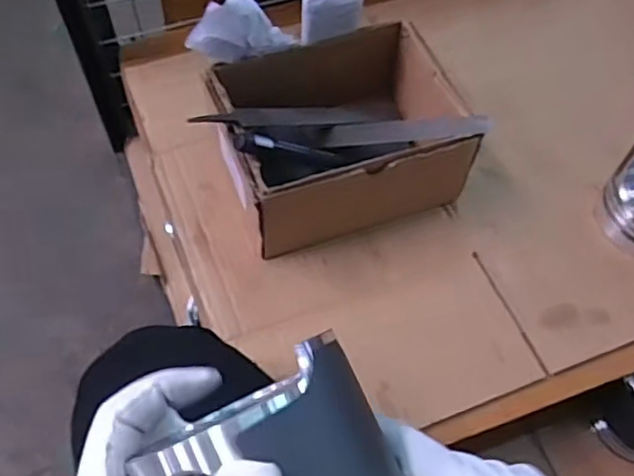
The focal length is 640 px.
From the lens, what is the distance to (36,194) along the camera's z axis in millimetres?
990

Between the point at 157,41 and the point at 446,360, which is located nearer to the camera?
the point at 446,360

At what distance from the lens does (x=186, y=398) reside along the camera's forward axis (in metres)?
0.27

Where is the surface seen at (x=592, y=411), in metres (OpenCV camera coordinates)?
(0.261, 0.165, 0.607)

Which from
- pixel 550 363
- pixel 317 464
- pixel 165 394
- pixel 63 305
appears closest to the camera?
pixel 317 464

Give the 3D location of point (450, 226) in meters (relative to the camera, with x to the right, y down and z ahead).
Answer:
(0.121, -0.010, 0.591)

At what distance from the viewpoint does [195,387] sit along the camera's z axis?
271 millimetres

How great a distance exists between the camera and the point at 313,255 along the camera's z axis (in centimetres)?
56.5

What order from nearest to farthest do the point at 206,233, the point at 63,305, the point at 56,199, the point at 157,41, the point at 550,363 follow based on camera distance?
the point at 550,363, the point at 206,233, the point at 157,41, the point at 63,305, the point at 56,199

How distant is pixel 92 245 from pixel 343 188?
550mm

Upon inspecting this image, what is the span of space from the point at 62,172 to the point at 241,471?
910mm

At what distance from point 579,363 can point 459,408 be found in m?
0.11

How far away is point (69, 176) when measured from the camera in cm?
100.8

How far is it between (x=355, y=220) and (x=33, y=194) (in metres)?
0.65

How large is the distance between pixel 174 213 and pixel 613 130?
0.45m

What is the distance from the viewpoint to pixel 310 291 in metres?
0.54

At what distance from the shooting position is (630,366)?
1.739 ft

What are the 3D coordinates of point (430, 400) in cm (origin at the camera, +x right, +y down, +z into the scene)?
(9.0, 13.0, 50.7)

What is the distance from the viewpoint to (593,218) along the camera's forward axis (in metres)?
0.60

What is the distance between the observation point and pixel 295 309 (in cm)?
53.4

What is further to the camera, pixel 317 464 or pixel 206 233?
pixel 206 233

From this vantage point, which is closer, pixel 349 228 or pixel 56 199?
pixel 349 228

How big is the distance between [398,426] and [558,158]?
0.47 meters
